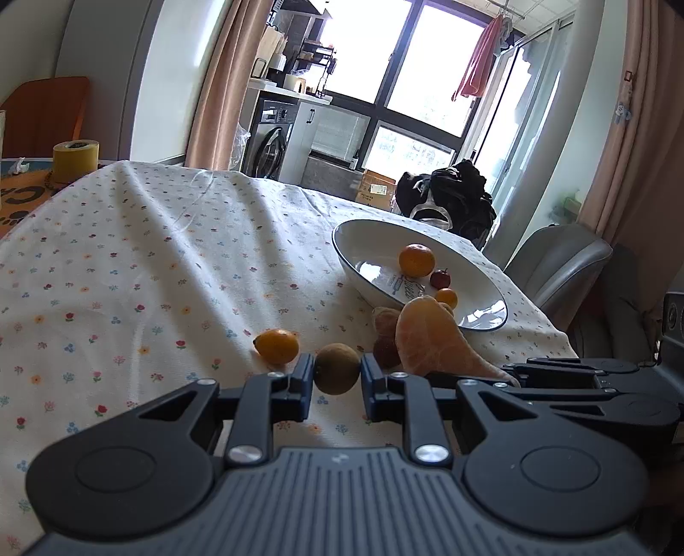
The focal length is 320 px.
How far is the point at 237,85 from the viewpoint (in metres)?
1.054

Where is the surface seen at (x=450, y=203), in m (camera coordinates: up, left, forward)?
(0.339, -0.466, 1.236)

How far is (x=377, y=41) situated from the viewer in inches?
88.49

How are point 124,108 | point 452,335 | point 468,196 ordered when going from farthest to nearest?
point 468,196 > point 124,108 > point 452,335

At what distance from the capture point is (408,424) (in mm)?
73

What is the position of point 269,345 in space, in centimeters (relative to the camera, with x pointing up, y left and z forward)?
(-3.9, 4.4, 20.1)

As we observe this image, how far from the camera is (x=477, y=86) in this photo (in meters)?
1.691

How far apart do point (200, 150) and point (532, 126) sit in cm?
157.0

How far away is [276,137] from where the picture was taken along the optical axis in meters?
1.799

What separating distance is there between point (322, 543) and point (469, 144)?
2.898 metres

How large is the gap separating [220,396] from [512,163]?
5.809 feet

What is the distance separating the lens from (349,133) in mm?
2726

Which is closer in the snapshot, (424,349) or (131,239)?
(424,349)

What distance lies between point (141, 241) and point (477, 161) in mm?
2310

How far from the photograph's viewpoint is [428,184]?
1276 millimetres

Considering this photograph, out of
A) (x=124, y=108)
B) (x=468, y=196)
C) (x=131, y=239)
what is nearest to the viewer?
(x=131, y=239)

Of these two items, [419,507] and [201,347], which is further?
[201,347]

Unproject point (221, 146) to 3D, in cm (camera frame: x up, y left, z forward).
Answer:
(57.9, 48.6, 117.5)

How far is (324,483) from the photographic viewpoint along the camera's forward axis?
1.96 inches

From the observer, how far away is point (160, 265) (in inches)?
9.53

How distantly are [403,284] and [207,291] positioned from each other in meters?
0.214

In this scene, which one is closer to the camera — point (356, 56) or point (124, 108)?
point (124, 108)
